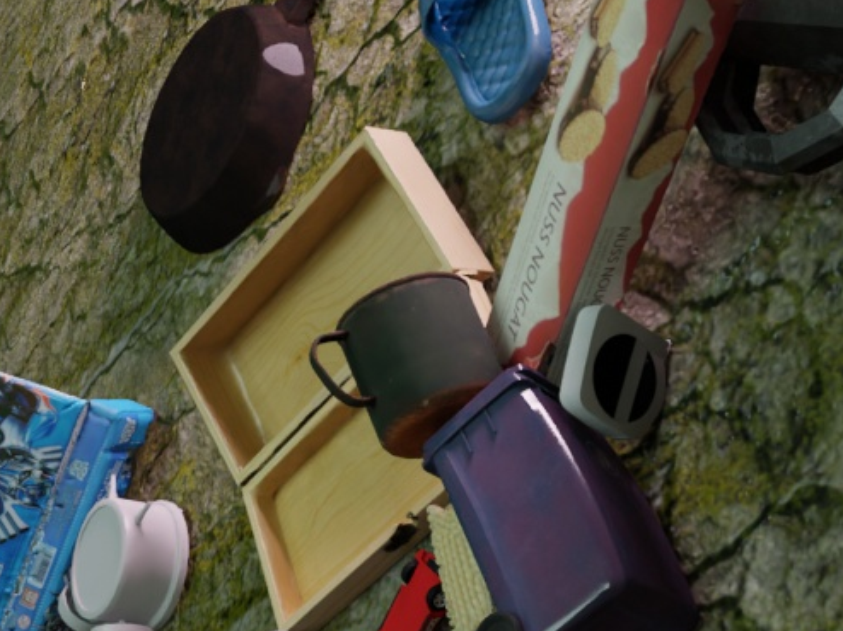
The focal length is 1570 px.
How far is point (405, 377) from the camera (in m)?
0.862
